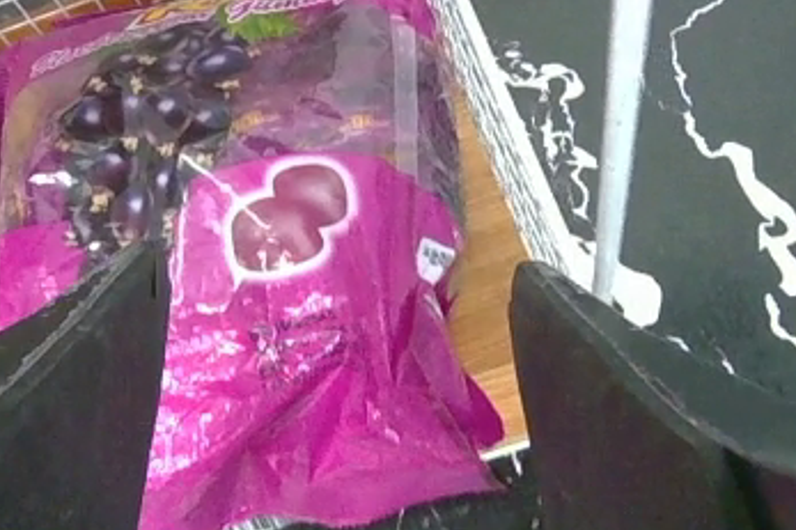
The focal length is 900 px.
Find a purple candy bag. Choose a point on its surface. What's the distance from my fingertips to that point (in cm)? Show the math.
Where the fingertips would meet: at (328, 283), depth ≈ 14.9 cm
Purple candy bag: at (262, 127), depth ≈ 21.1 cm
Ahead = object depth - fingertip depth = 21.1 - 14.9 = 6.2 cm
Right of the fingertips ≈ -1.6 cm
Down from the fingertips ≈ -2.8 cm
Distance = sqrt(ahead^2 + right^2 + down^2) = sqrt(6.2^2 + (-1.6)^2 + (-2.8)^2) = 7.0 cm
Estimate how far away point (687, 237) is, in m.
0.271
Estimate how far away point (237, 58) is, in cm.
22.6
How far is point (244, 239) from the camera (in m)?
0.205
